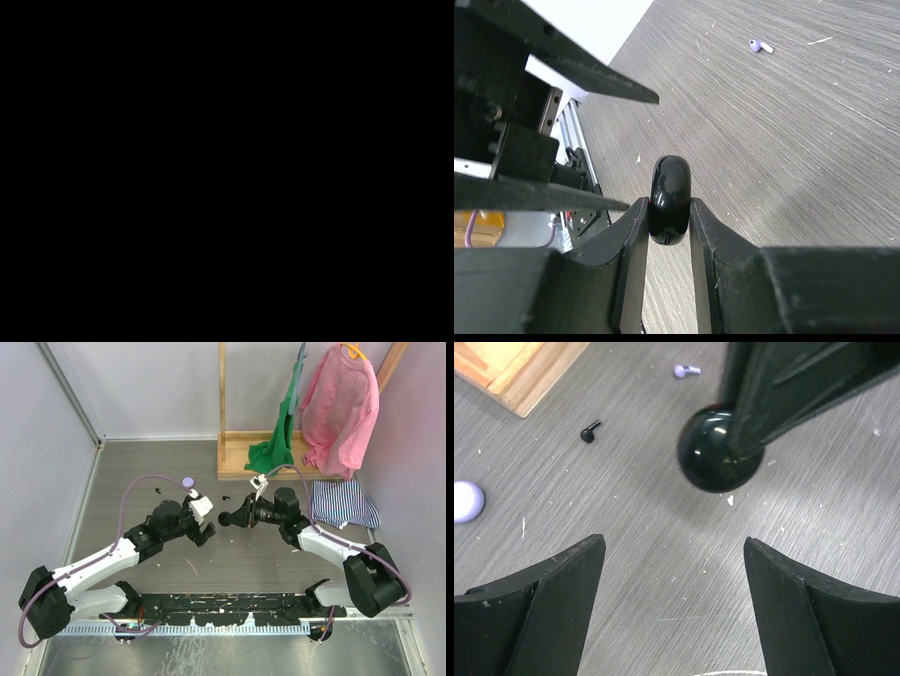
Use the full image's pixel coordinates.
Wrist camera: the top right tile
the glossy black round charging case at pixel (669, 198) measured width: 2.0 cm
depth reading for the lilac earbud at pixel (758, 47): 34.1 cm
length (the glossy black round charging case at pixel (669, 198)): 4.6 cm
